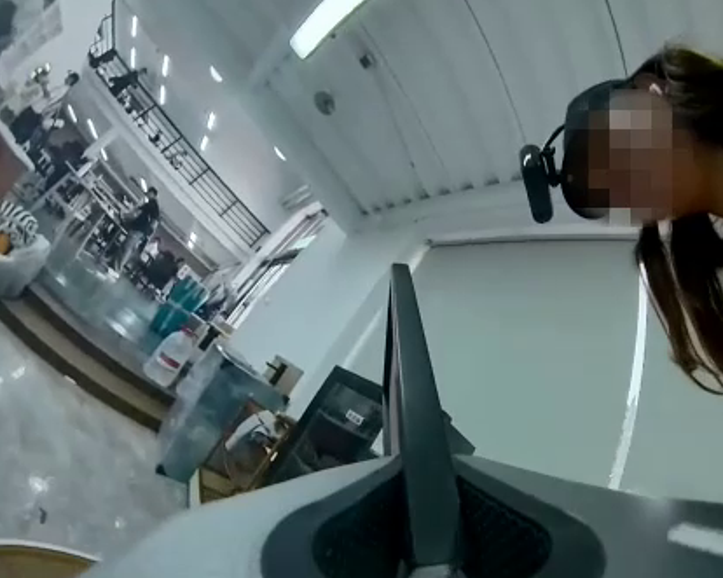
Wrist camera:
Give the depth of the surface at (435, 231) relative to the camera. The depth is 2357 millimeters.
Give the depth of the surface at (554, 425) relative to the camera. The depth is 813 millimeters.
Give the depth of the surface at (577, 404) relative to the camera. The depth is 805 millimeters.
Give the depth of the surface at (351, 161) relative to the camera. The depth is 2683 millimeters.
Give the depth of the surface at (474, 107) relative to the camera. The depth is 1549 millimeters.
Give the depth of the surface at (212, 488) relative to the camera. The depth is 1240 millimeters.
